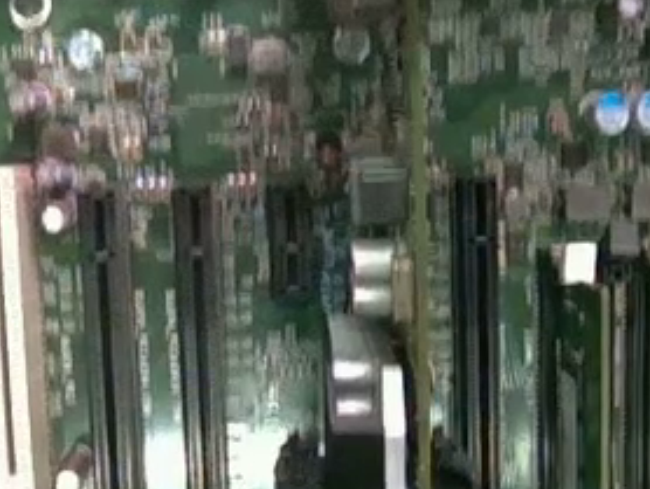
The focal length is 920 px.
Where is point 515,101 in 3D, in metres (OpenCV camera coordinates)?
(0.043, -0.032, 0.205)

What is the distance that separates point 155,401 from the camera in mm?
210

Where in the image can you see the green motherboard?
(167,160)

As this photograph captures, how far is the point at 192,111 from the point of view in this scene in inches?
7.96

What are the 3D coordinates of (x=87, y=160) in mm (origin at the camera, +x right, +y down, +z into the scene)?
(-52, -19, 202)

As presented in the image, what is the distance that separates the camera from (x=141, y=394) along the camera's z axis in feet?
0.689

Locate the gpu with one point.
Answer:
(372, 429)

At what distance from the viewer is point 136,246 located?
0.206 metres

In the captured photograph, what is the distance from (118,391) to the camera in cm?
21.0

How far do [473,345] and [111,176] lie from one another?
0.293 feet

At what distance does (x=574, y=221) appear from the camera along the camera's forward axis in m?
0.206

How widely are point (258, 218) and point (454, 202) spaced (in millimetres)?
44

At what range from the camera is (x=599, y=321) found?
0.645 ft

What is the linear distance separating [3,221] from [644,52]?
0.475 ft

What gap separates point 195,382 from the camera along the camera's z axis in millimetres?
210
